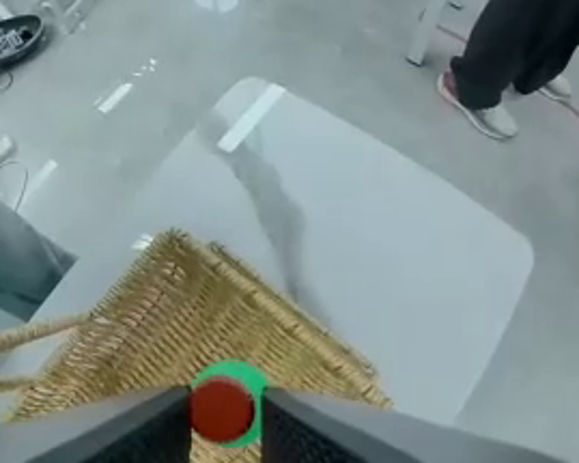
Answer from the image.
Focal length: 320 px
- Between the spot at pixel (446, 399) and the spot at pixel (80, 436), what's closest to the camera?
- The spot at pixel (80, 436)
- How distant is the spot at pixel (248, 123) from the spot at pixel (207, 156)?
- 0.077 m
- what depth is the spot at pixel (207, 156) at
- 0.435 m
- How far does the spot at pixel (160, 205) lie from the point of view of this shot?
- 0.410 m
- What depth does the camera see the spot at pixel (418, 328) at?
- 0.370 m
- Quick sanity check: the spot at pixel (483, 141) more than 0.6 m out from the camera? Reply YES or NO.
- YES
